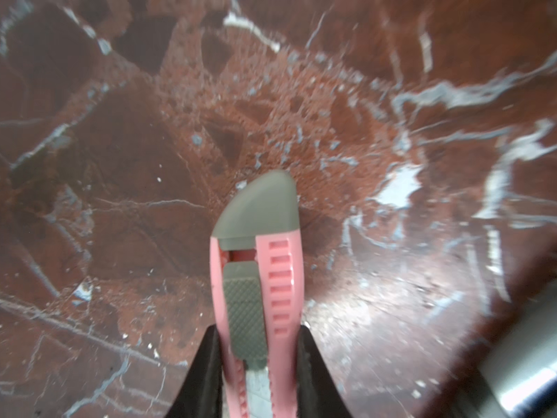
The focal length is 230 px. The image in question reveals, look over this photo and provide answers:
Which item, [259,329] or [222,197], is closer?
[259,329]

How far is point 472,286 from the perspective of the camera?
11.1cm

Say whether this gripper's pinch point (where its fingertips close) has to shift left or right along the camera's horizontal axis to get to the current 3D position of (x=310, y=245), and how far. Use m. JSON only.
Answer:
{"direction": "right", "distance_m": 0.020}

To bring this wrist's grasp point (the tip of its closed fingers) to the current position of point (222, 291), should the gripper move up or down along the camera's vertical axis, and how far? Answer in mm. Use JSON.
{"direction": "up", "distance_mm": 25}

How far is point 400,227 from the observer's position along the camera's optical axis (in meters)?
0.11

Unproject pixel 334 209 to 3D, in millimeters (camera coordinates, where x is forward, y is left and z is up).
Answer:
(111, -26, 0)

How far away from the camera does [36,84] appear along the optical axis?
109mm

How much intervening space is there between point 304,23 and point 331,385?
125mm

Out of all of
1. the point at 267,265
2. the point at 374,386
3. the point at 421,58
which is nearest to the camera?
the point at 267,265

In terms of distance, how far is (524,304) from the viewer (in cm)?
11.1

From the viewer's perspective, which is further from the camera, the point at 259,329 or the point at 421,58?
the point at 421,58

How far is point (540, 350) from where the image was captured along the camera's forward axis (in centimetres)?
9.6

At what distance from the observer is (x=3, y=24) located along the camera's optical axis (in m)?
0.11

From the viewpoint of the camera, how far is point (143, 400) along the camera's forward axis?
135mm

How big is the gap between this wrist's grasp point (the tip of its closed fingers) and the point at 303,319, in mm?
29

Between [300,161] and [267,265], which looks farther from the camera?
[300,161]

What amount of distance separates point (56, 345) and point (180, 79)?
162mm

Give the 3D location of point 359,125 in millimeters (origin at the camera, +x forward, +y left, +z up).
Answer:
(104, -35, 34)

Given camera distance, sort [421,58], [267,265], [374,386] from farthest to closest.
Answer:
[374,386] > [421,58] > [267,265]

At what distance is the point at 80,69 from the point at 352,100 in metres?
0.13

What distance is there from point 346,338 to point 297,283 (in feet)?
0.20

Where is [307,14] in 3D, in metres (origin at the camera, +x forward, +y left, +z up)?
(0.098, -0.012, 0.076)

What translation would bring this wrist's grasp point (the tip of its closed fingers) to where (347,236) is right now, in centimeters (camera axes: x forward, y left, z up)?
(1.7, -3.7, 3.8)

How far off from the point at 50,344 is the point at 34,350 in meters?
0.01

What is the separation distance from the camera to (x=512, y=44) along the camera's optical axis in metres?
0.10

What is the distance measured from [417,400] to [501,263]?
7.4 cm

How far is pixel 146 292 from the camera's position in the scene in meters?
0.12
